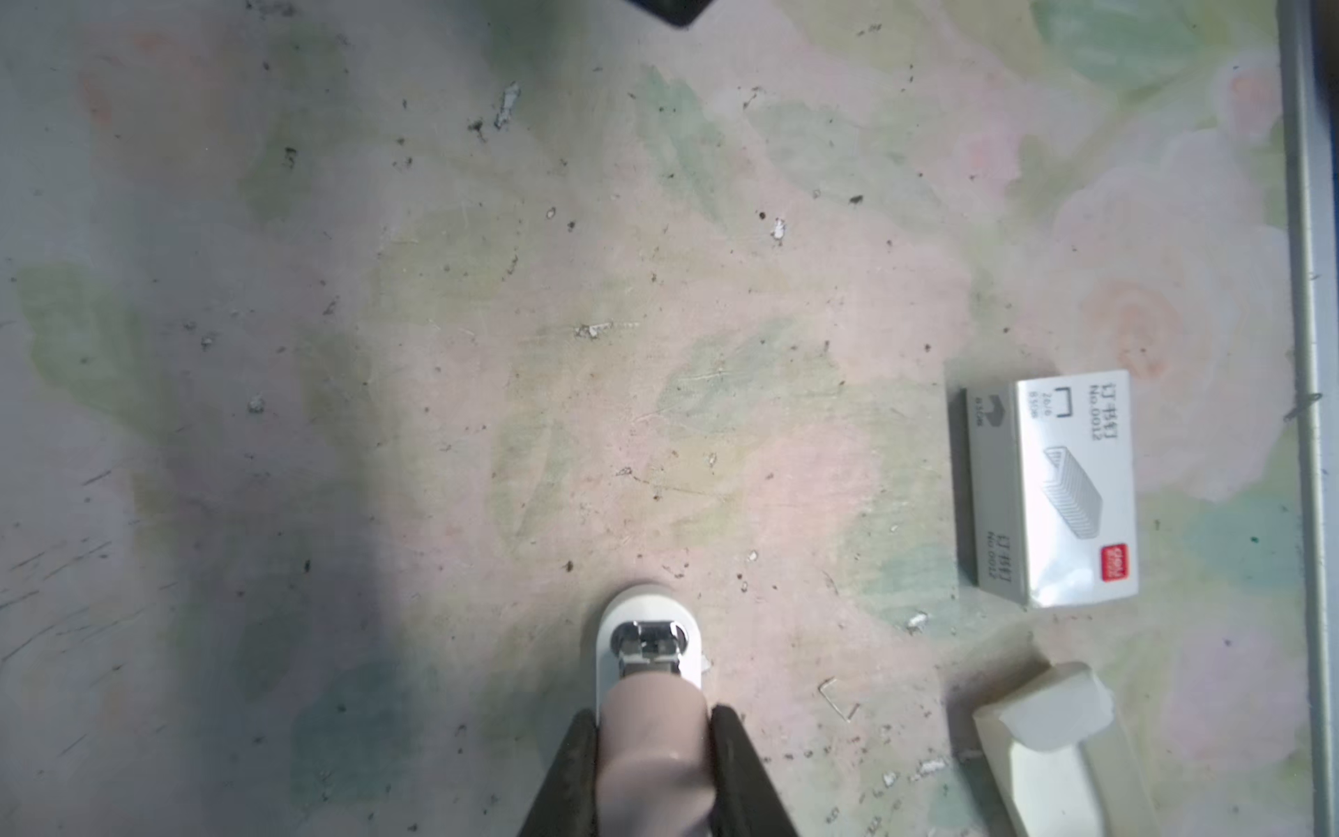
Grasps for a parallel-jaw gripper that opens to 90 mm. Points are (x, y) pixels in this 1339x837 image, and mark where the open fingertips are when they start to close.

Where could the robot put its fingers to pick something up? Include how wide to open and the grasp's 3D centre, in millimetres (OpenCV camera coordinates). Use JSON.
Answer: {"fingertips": [[913, 585], [1152, 584]], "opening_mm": 71, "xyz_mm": [108, 34, 132]}

